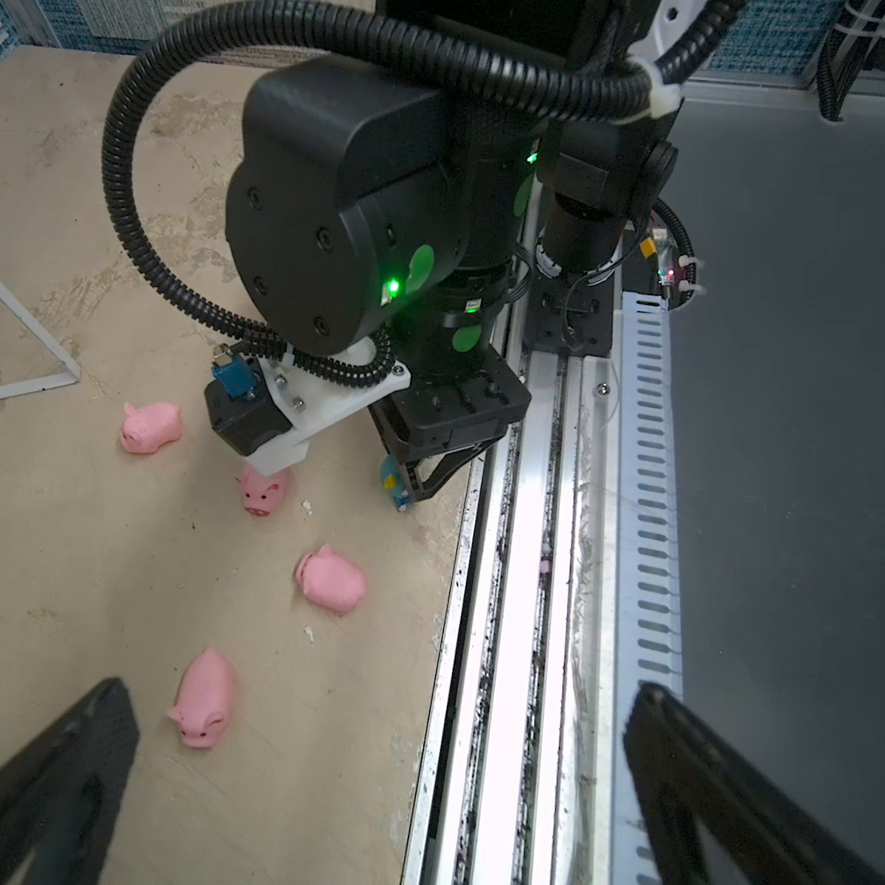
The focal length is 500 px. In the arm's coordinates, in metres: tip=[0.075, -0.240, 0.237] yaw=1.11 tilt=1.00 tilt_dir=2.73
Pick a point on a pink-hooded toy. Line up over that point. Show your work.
Pink-hooded toy: pixel (328, 576)
Where the gripper would land: (409, 730)
Gap right in the picture ~ -0.048 m
Gap up in the picture ~ 0.078 m
Picture right, in the arm's axes = (cos(yaw), sin(yaw)) = (cos(1.11), sin(1.11)) = (0.445, 0.896)
Picture up, in the arm's axes = (-sin(yaw), cos(yaw)) = (-0.896, 0.445)
Move = gap right * picture right + gap up * picture up = -0.048 * (0.445, 0.896) + 0.078 * (-0.896, 0.445) = (-0.091, -0.008) m
New position = tip + move = (0.075, -0.240) + (-0.091, -0.008) = (-0.016, -0.248) m
Length of the move = sqrt((-0.091)**2 + (-0.008)**2) = 0.091 m
Lined up to begin with (within 0.02 m)? 0.091 >= 0.02, so no
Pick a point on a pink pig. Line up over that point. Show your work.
Pink pig: pixel (151, 425)
Where the gripper would land: (409, 730)
Gap right in the picture ~ -0.185 m
Gap up in the picture ~ 0.185 m
Picture right, in the arm's axes = (cos(yaw), sin(yaw)) = (cos(1.11), sin(1.11)) = (0.445, 0.896)
Picture up, in the arm's axes = (-sin(yaw), cos(yaw)) = (-0.896, 0.445)
Move = gap right * picture right + gap up * picture up = -0.185 * (0.445, 0.896) + 0.185 * (-0.896, 0.445) = (-0.248, -0.083) m
New position = tip + move = (0.075, -0.240) + (-0.248, -0.083) = (-0.173, -0.323) m
Length of the move = sqrt((-0.248)**2 + (-0.083)**2) = 0.262 m
Lined up to begin with (within 0.02 m)? 0.262 >= 0.02, so no
